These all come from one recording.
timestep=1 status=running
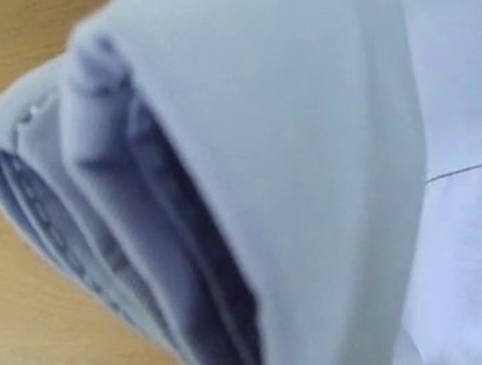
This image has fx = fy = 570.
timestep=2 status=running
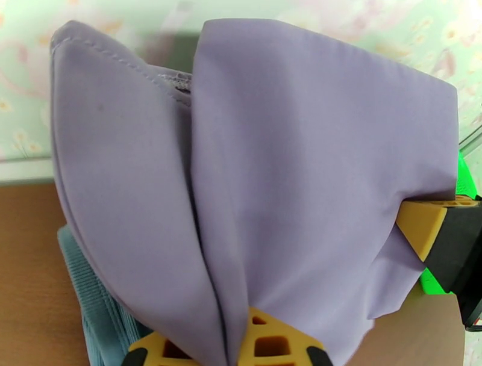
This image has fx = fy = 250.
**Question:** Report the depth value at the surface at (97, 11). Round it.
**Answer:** About 9 centimetres from the camera.

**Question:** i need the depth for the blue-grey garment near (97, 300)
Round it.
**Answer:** About 10 centimetres from the camera.

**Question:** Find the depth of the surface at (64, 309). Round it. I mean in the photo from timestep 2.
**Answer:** Around 14 centimetres.

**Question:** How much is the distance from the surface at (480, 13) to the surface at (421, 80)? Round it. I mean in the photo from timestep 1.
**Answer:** They're about 4 centimetres apart.

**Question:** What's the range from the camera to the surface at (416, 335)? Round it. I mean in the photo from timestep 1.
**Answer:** Estimated at 24 centimetres.

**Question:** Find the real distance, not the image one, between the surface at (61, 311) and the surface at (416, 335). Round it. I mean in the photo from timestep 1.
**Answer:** Approximately 17 centimetres.

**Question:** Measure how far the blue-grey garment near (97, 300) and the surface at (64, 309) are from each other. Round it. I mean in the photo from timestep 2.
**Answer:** I'd say 8 centimetres.

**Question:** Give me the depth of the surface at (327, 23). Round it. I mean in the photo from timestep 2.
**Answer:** Roughly 13 centimetres from the viewpoint.

